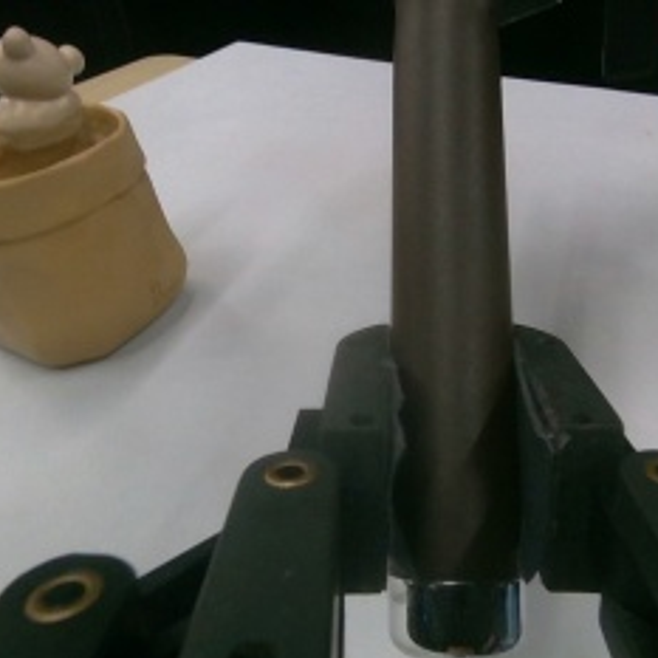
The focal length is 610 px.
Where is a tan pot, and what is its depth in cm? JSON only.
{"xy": [52, 238], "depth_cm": 20.2}
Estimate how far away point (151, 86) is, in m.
0.486
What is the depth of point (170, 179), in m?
0.362
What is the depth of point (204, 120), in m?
0.432
